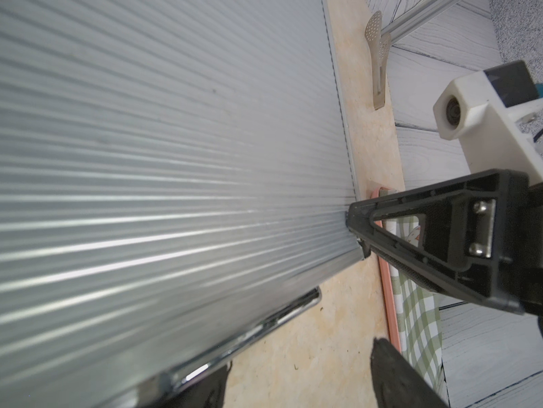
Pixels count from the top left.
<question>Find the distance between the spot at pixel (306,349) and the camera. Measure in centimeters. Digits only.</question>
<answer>17.9</answer>
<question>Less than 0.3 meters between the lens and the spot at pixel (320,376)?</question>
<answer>yes</answer>
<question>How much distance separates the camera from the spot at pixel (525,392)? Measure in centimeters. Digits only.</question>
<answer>39.5</answer>
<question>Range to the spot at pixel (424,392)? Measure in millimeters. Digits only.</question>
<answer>57</answer>
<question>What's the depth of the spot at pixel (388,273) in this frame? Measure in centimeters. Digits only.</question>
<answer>29.8</answer>
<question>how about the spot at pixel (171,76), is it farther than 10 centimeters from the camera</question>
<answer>no</answer>
